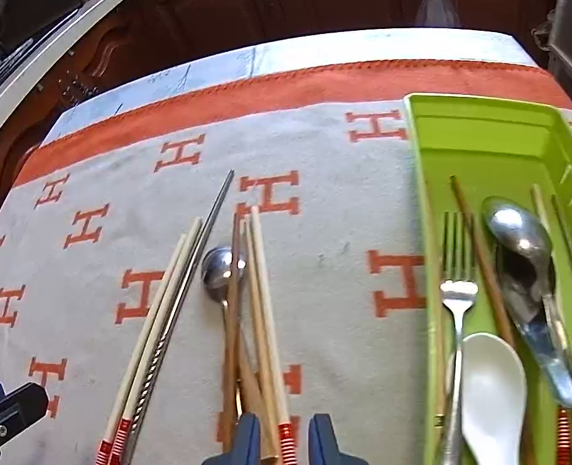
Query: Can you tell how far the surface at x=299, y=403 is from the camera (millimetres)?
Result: 182 mm.
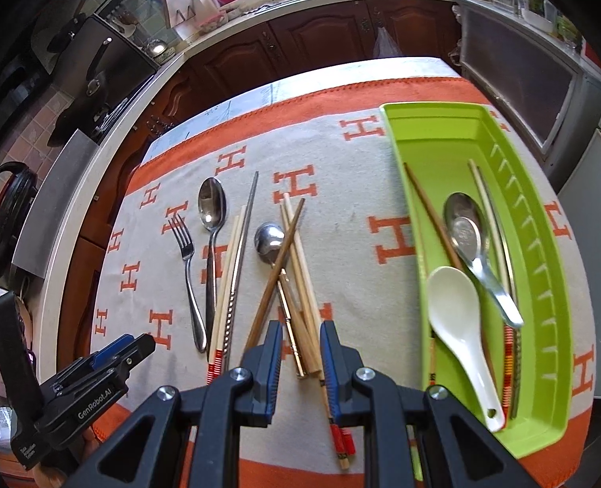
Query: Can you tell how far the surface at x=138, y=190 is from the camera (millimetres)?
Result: 387 mm.
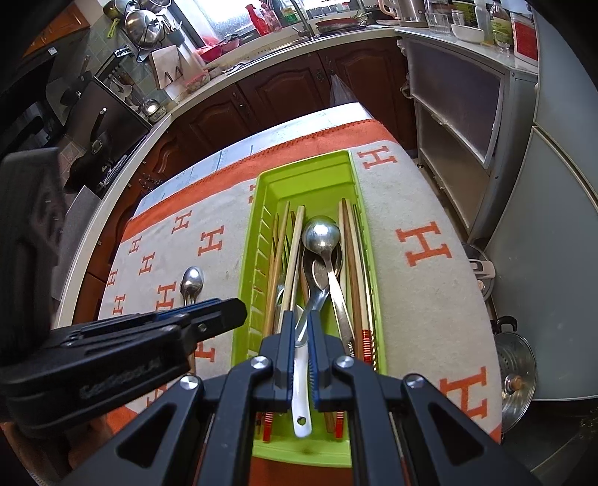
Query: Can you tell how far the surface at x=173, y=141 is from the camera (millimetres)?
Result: 824 mm.
